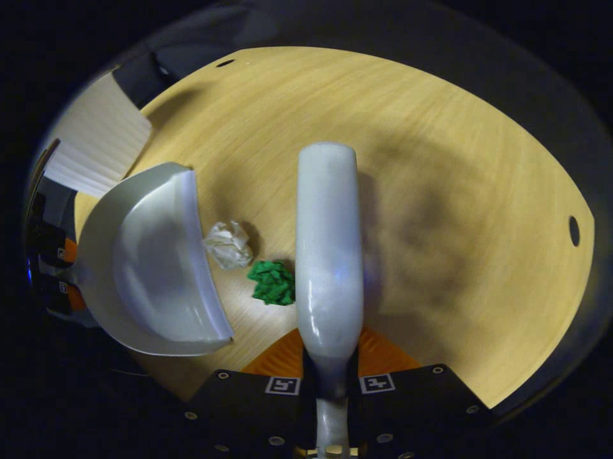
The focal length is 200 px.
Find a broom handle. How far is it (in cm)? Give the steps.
Location: (328, 242)
Edges: (295, 300), (363, 300)
Apparent size = 363 - 295 = 68 px
Actual size ≈ 3.5 cm
Distance from the camera = focal length * actual size / apparent size = 200 * 3.5 / 68 = 10.3 cm
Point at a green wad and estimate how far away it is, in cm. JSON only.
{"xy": [272, 282], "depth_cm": 14.2}
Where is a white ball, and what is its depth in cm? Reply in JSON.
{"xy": [228, 244], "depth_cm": 15.4}
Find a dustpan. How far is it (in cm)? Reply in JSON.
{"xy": [149, 261], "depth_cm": 17.2}
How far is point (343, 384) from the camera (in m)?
0.09
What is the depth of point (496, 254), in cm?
14.1
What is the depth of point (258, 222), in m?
0.17
